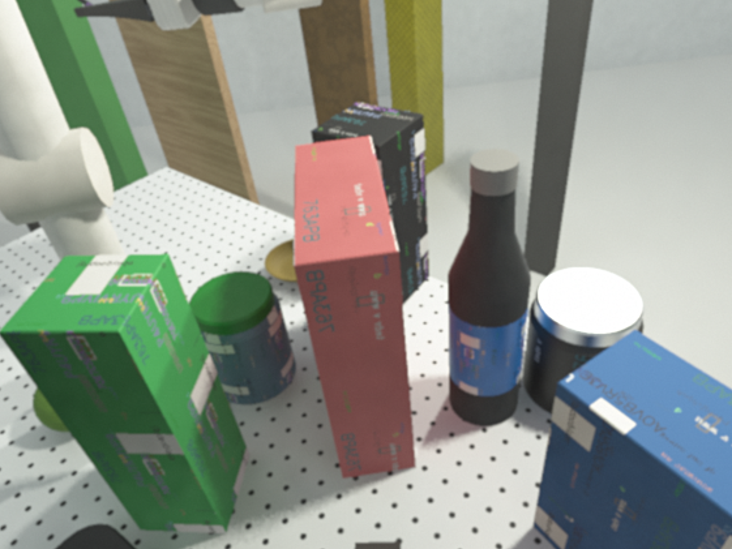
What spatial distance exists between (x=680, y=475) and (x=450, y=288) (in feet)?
0.62

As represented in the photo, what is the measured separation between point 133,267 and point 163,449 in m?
0.12

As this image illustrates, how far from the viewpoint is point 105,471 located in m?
0.37

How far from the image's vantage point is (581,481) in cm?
31.7

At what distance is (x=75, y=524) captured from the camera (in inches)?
17.08

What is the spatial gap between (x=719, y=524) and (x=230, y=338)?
0.35 metres

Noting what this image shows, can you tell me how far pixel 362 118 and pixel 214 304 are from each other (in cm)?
21.5

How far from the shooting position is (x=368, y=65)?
5.620 ft

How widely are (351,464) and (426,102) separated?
2185 millimetres

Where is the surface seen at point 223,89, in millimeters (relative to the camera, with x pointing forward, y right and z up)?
(1879, -471, 615)

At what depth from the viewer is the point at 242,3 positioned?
75.6 centimetres

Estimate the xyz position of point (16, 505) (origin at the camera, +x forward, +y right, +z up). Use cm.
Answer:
(45.3, -28.1, -18.6)

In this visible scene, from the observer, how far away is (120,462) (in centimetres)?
36.5

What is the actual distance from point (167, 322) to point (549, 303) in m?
0.28

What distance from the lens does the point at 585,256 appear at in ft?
6.62

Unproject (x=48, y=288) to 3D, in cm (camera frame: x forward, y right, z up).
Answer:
(32.1, -17.9, -0.8)

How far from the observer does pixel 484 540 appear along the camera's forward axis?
1.275ft

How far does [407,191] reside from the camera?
530 millimetres
